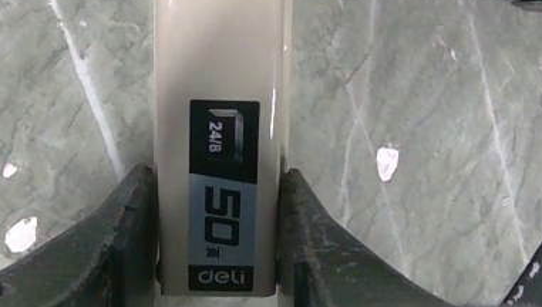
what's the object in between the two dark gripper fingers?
it's a stapler.
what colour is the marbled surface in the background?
greyish green
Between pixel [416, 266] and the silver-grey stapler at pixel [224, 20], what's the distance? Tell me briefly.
Estimated: 11.9 centimetres.
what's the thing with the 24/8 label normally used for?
fastening sheets of paper together
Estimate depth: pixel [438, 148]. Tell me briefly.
Somewhere near 20.0 centimetres.
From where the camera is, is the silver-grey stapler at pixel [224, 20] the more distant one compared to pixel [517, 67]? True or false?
False.
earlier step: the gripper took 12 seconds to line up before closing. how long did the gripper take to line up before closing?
it took 12 seconds.
